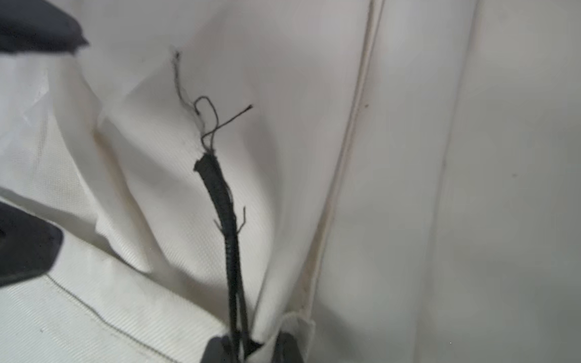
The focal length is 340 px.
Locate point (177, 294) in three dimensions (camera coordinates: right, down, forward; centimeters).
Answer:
(-3.8, 3.4, 11.0)

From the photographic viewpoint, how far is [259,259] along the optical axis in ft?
0.35

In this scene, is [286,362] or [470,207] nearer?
[286,362]

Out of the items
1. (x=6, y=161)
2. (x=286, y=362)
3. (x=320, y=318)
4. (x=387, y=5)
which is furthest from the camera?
(x=6, y=161)

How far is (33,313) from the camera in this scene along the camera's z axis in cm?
12.7

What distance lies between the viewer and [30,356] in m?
0.13

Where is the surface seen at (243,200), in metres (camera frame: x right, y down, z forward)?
(-0.017, 0.006, 0.114)

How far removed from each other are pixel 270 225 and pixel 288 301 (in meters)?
0.02

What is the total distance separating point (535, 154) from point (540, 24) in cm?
4.3

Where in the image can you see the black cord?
[227, 235]

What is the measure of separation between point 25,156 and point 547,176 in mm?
225

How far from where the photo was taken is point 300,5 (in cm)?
14.1

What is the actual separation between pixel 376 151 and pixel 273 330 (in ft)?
0.20

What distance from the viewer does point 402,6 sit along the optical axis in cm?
12.4

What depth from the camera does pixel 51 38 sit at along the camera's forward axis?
0.06 m

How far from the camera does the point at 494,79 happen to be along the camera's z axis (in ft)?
0.38

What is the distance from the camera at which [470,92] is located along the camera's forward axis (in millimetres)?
116

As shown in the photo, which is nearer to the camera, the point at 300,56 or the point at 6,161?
the point at 300,56
